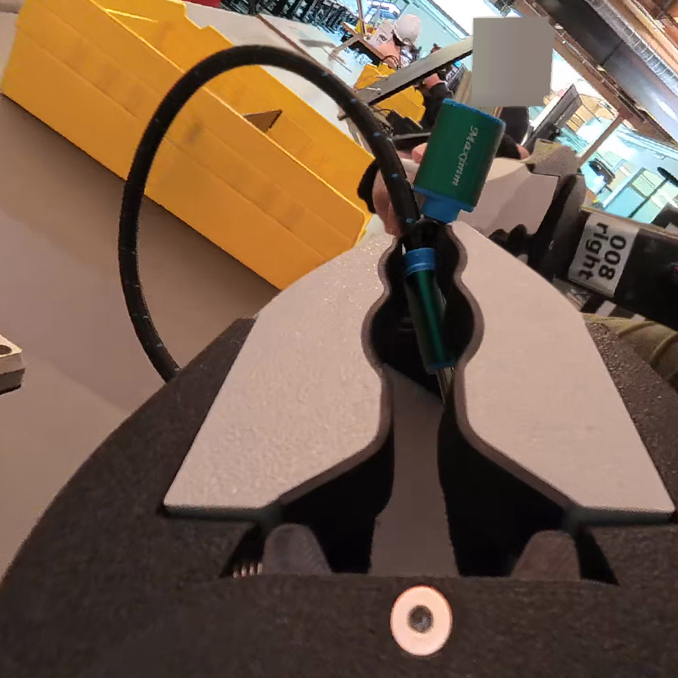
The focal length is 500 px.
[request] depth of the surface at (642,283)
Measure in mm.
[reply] 228 mm
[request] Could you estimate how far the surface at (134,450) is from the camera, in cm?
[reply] 7.9 cm
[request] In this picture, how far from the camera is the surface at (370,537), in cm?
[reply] 29.9 cm
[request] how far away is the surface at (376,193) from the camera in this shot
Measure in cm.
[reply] 25.9 cm
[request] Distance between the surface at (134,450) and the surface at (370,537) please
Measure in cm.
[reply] 24.4 cm
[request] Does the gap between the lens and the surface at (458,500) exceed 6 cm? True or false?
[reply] true
